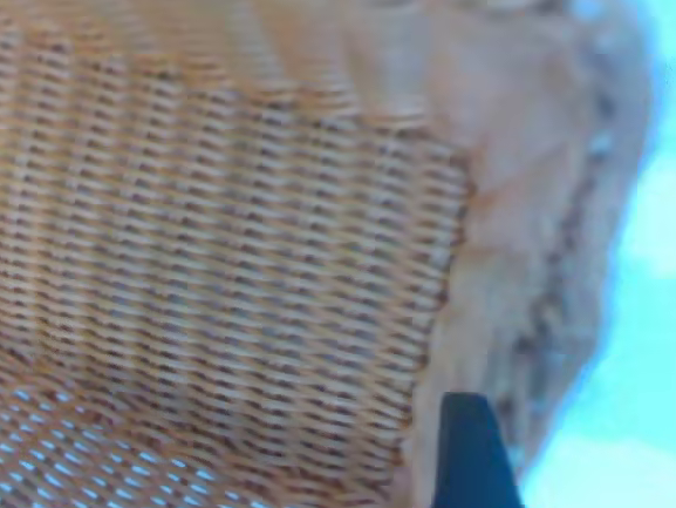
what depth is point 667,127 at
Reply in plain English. I'd estimate 21.1 centimeters.
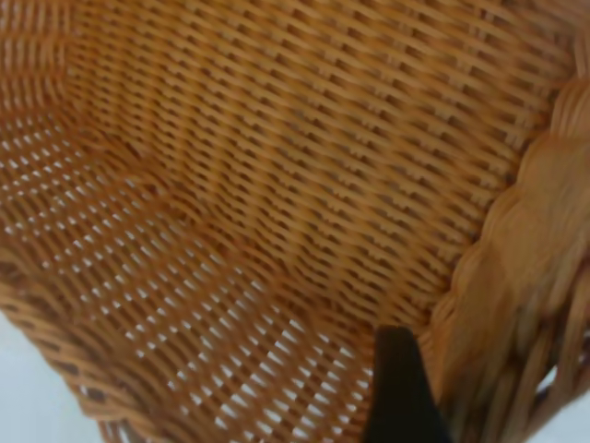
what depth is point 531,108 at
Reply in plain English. I'd estimate 17.3 centimeters.
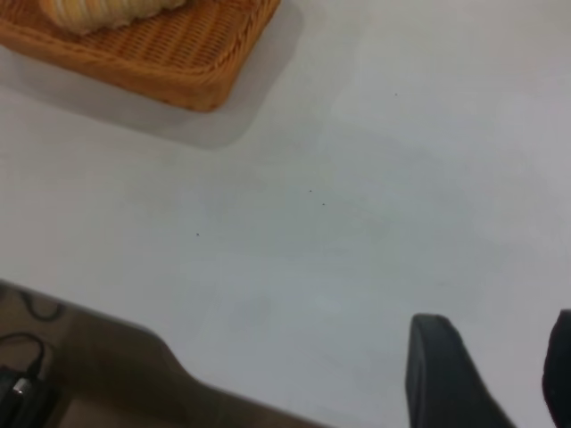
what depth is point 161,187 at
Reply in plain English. I'd estimate 46.8 centimeters.
